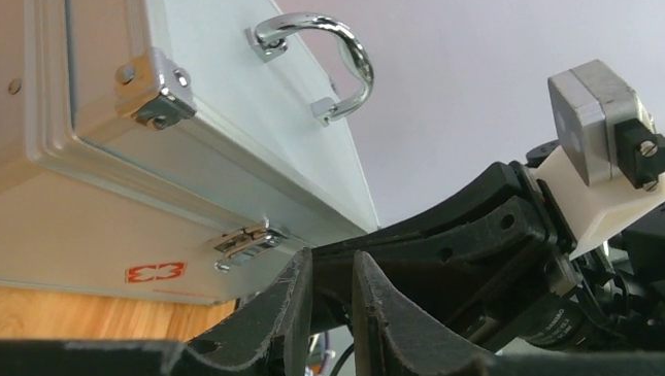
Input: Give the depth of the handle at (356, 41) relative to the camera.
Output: 23.9 centimetres.
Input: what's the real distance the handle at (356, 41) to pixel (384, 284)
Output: 16.5 centimetres.
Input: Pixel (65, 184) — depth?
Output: 15.7 centimetres.
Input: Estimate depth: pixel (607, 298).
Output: 22.5 centimetres.
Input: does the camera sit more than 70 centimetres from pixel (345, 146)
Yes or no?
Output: No.
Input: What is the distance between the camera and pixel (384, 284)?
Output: 10.9 centimetres.
